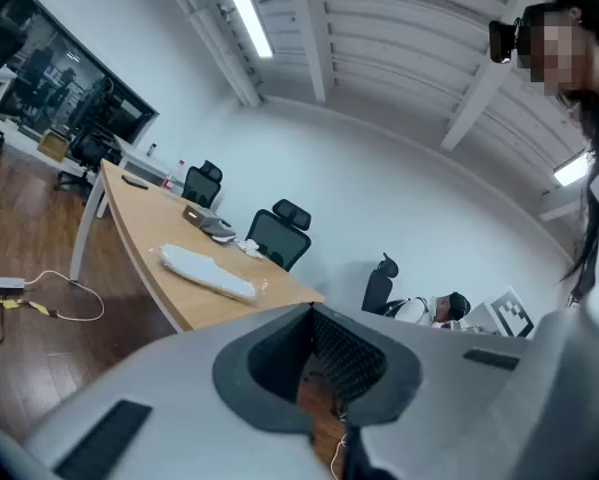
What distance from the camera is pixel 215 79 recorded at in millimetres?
1993

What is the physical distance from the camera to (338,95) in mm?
1875

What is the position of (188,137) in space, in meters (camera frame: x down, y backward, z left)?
(-1.682, -2.356, 1.910)

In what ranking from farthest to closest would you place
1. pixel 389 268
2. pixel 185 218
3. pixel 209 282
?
pixel 389 268 → pixel 185 218 → pixel 209 282

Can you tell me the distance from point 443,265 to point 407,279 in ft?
1.40

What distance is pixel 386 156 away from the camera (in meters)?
1.74

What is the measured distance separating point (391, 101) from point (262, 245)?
7.578 ft

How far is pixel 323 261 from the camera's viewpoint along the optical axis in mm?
1800

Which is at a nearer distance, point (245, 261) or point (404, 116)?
point (245, 261)

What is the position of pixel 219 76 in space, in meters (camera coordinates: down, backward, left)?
(-2.680, -1.999, 1.386)

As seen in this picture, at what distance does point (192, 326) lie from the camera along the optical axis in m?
0.26

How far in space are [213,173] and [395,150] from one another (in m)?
2.22

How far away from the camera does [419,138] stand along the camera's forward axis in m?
1.55

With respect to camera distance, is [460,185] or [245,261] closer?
[245,261]

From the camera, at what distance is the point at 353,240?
1749mm

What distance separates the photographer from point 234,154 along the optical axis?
227.5cm

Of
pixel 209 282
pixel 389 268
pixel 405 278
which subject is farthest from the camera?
pixel 405 278

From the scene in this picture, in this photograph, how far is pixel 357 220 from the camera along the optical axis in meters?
1.76

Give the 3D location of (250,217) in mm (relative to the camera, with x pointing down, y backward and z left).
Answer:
(-268, -2074, 605)

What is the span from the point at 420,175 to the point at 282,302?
1987mm

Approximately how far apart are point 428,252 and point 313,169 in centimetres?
158.9

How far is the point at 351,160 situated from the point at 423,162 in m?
0.87
